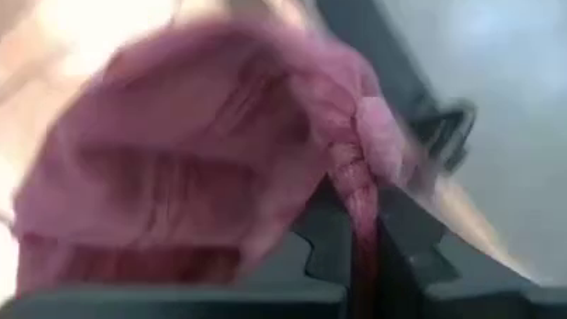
(1) Is the point at (494, 20) in front of the point at (111, 41), as seen from the camera?
A. No B. Yes
Solution: A
(2) Say the depth of the point at (398, 273).
A. 2.5cm B. 4.9cm C. 3.5cm D. 6.9cm
Solution: D
(3) Is the point at (73, 69) more in the foreground than the point at (308, 205)?
A. No B. Yes
Solution: A
(4) How far is the point at (398, 273) from the point at (308, 205)?
A. 4.4cm B. 1.1cm C. 2.2cm
Solution: C
(5) Compared with the point at (540, 270), is the point at (26, 94) farther from the camera?
A. No B. Yes
Solution: A
(6) Distance between the point at (494, 20) and the point at (540, 270) please
A. 45.2cm B. 72.1cm
Solution: B
(7) If I drew a straight line from the point at (73, 69) to the point at (26, 94), how long would it be?
A. 2.0cm B. 8.7cm C. 3.3cm D. 5.4cm
Solution: C
